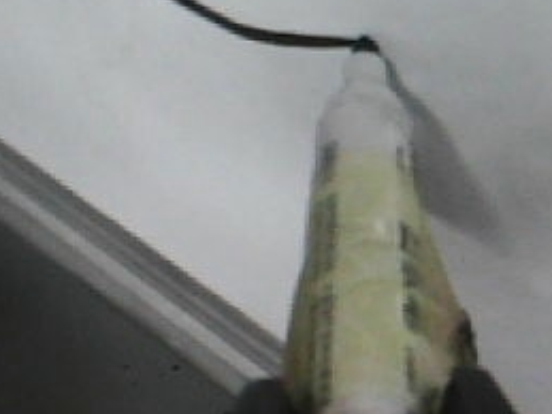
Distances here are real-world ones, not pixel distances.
[request] how far apart the spot at [478, 48] and the spot at [342, 395]
Reply in plain English.
[reply] The distance is about 7.2 centimetres.
[request] camera to the spot at [342, 395] distance pls
Reply in plain English.
[reply] Looks like 11.3 centimetres.
[request] Would you say the spot at [399, 69] is behind the spot at [105, 361], depth-wise, from the camera's view? Answer yes or no.
[reply] no
[request] Quick one: how much further out is the spot at [73, 84] than the spot at [533, 355]? Reply in plain English.
[reply] The spot at [73, 84] is 4.6 centimetres farther back.
[request] Measure how far the spot at [399, 69] and the spot at [73, 84] are from each other. Reply in plain English.
[reply] The distance is about 8.5 centimetres.
